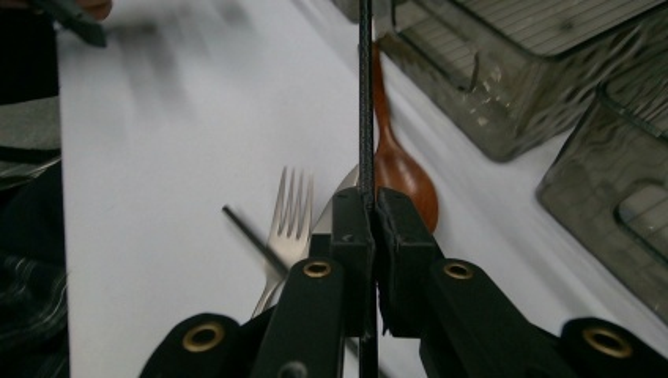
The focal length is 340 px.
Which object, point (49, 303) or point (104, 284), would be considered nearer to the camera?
point (104, 284)

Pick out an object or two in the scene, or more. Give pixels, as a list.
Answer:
- chopstick [366, 95]

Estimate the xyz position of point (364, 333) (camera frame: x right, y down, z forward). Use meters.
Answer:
(0.007, 0.032, 0.075)

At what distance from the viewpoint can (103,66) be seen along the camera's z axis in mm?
325

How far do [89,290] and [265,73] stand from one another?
0.647 ft

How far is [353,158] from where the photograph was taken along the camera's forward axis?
0.731ft

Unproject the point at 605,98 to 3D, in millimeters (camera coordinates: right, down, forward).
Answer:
(103, -34, 129)

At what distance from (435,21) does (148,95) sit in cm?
23.8

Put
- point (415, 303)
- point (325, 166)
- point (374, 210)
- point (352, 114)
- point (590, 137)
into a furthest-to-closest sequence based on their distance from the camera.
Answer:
point (352, 114) → point (325, 166) → point (590, 137) → point (374, 210) → point (415, 303)

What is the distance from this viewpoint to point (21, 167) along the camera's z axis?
116.1 cm

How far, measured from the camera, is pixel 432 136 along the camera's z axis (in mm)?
223

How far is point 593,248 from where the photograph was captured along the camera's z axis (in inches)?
6.53

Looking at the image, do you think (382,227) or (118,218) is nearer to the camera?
(382,227)

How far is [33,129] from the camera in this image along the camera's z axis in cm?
122.5

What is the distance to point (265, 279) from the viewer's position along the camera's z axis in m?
0.19

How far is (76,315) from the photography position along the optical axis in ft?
0.63

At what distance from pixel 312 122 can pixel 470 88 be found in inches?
4.19

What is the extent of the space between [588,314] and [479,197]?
2.89 inches
